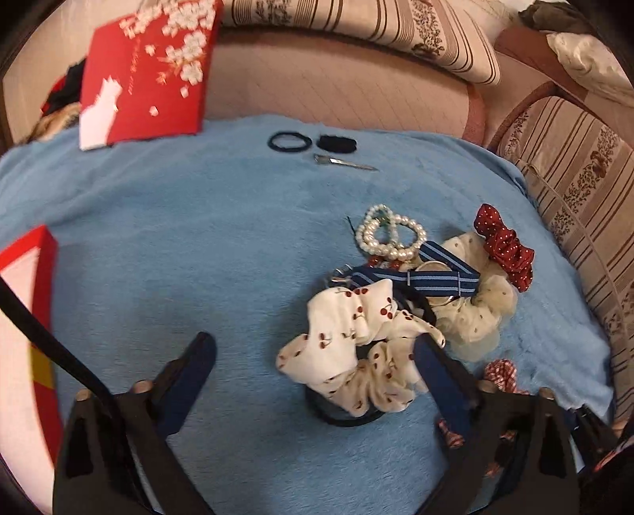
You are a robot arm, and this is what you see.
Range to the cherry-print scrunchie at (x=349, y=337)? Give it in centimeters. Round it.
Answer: 11
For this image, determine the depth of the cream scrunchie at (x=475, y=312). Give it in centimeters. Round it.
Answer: 17
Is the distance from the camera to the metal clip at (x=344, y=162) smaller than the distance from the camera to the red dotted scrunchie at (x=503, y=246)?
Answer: no
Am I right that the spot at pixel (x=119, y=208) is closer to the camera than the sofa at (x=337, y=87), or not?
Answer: yes
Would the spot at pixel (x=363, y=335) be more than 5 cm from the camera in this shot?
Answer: yes
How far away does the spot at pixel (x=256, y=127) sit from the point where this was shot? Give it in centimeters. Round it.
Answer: 32
